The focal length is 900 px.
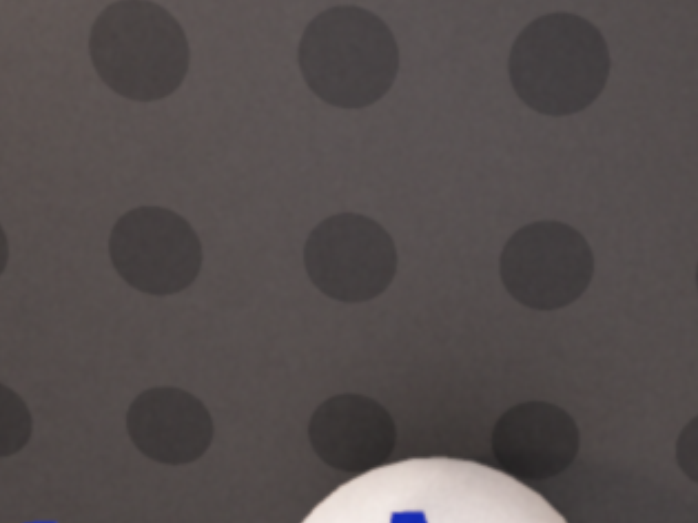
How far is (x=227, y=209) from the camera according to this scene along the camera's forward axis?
0.525 feet

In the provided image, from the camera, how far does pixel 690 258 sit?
0.492 ft

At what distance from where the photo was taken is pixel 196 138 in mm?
157

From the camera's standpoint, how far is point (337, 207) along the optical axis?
0.515 feet

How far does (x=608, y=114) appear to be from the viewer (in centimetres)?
14.5

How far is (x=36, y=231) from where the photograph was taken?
0.166 m

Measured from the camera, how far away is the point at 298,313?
0.164 m

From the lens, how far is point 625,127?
0.476 ft

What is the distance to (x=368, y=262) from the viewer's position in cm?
15.9
